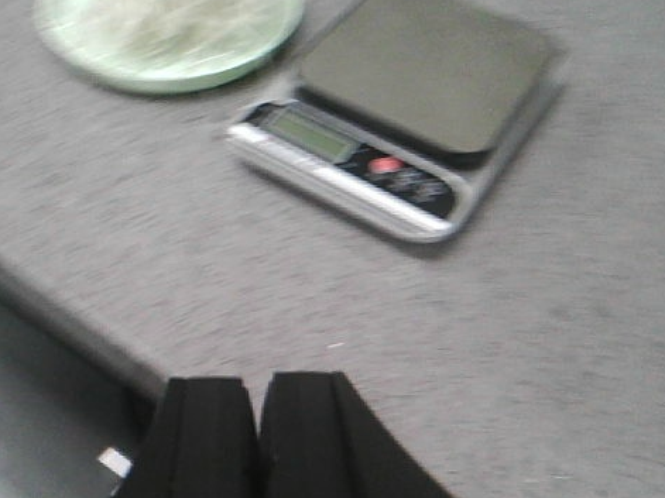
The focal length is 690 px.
Q: Let me know whether the scale exceeds 29 cm in width.
A: no
